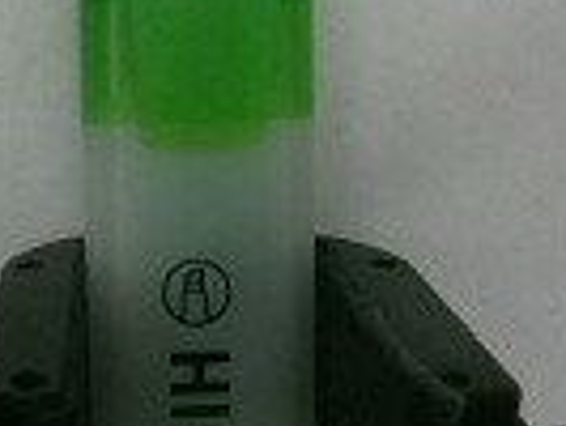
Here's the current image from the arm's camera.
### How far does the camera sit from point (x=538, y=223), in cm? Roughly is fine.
12

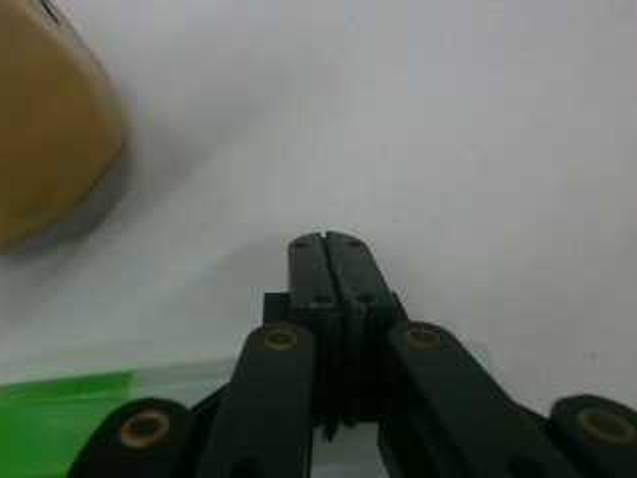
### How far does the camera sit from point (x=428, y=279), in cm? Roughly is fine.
12

